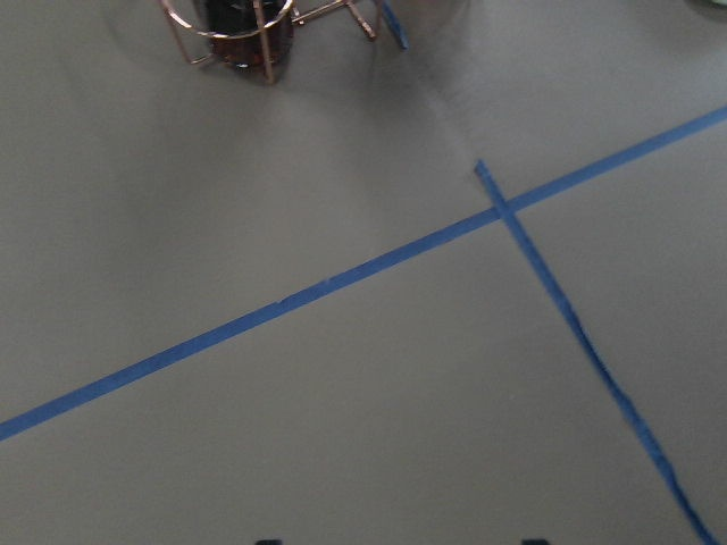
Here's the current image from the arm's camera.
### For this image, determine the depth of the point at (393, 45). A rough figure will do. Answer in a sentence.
The depth of the point at (393, 45) is 400 millimeters.

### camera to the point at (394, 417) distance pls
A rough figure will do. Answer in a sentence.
From the viewpoint of this photo, the point at (394, 417) is 323 millimeters away.

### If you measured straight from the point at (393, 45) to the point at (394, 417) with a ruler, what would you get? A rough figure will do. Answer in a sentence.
The actual distance between the point at (393, 45) and the point at (394, 417) is close to 272 millimeters.

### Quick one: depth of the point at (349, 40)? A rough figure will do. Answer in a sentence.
From the lens, the point at (349, 40) is about 400 millimeters away.

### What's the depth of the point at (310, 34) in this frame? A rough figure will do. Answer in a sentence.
The range from the camera to the point at (310, 34) is 401 millimeters.

